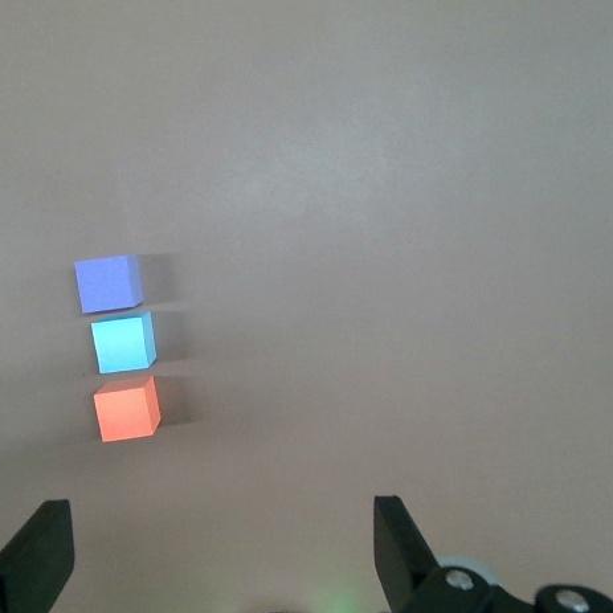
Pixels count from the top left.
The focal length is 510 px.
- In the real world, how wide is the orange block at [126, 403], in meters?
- 0.072 meters
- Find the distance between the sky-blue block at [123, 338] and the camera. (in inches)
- 23.8 inches
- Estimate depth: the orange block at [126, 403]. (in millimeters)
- 612 millimeters
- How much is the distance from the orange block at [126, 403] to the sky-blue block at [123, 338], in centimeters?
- 7.8 centimeters
